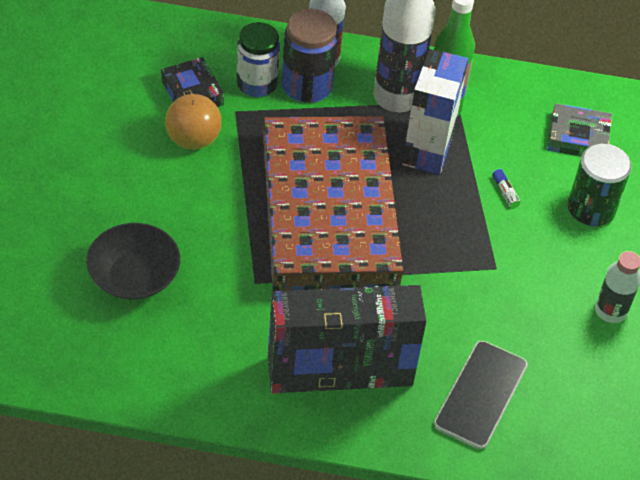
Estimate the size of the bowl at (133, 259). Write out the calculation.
Real span ≈ 12.1 cm
Edge pixels: (103, 290), (162, 231)
Span in the image = √((162 − 103)² + (290 − 231)²) = 83 px
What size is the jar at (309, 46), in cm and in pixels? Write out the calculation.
Real span ≈ 14.7 cm
Edge pixels: (307, 102), (312, 9)
Span in the image = √((312 − 307)² + (102 − 9)²) = 93 px
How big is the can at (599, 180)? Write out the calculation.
Real span ≈ 12.5 cm
Edge pixels: (585, 224), (612, 145)
Span in the image = √((612 − 585)² + (224 − 145)²) = 83 px
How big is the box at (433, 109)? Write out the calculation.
Real span ≈ 18.4 cm
Edge pixels: (422, 169), (445, 53)
Span in the image = √((445 − 422)² + (169 − 53)²) = 118 px
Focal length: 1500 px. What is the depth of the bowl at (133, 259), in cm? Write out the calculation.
Depth = focal length × real span / span in the image = 1500 × 12.1 / 83 = 218.7 cm
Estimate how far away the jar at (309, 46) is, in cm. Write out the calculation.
Depth = focal length × real span / span in the image = 1500 × 14.7 / 93 = 237.1 cm
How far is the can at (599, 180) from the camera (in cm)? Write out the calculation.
Depth = focal length × real span / span in the image = 1500 × 12.5 / 83 = 225.9 cm
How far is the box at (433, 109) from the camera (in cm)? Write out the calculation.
Depth = focal length × real span / span in the image = 1500 × 18.4 / 118 = 233.9 cm
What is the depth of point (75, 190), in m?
2.207
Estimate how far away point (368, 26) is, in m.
3.795
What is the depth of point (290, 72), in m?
2.300
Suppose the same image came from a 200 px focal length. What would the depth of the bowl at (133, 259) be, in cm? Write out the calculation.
Depth = focal length × real span / span in the image = 200 × 12.1 / 83 = 29.2 cm
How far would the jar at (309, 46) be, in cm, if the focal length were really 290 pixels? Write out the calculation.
Depth = focal length × real span / span in the image = 290 × 14.7 / 93 = 45.8 cm
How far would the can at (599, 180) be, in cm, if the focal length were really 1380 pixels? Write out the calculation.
Depth = focal length × real span / span in the image = 1380 × 12.5 / 83 = 207.8 cm
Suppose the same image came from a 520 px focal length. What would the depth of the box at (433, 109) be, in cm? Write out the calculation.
Depth = focal length × real span / span in the image = 520 × 18.4 / 118 = 81.1 cm
